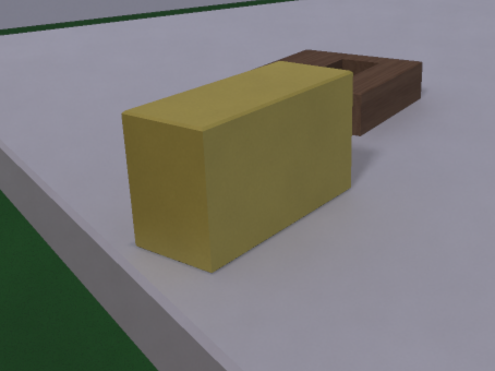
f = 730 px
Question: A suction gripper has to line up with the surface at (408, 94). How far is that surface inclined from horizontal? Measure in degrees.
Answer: 90

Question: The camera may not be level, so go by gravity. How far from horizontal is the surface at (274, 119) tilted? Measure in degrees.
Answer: 90

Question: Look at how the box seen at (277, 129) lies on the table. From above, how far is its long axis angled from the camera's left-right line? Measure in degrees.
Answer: 51

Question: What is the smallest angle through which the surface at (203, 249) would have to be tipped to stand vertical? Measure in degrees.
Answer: 0

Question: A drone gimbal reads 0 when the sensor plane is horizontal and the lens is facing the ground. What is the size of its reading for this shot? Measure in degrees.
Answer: 68

